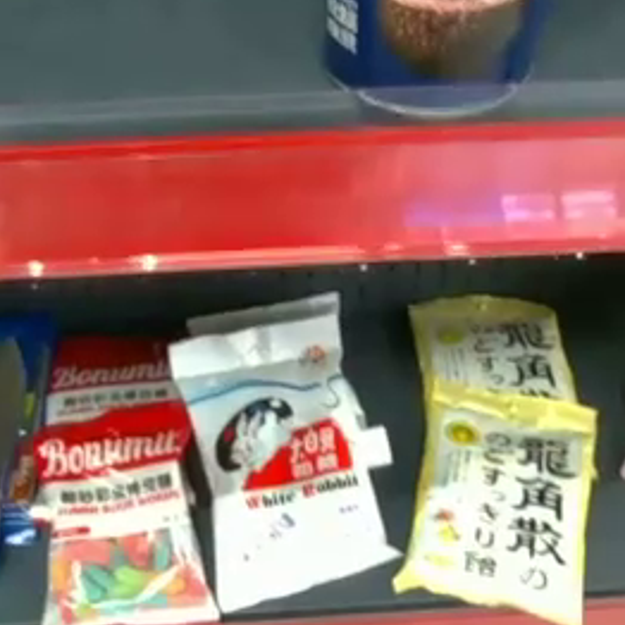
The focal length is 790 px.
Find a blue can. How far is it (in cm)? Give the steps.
Location: (437, 22)
Edge pixels: (323, 41), (537, 41)
Apparent size = 537 − 323 = 214 px
Physical size ≈ 6.2 cm
Distance = focal length × physical size ÷ apparent size = 790 × 6.2 ÷ 214 = 22.9 cm
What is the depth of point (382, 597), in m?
0.577
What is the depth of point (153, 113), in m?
0.234
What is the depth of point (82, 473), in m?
0.601
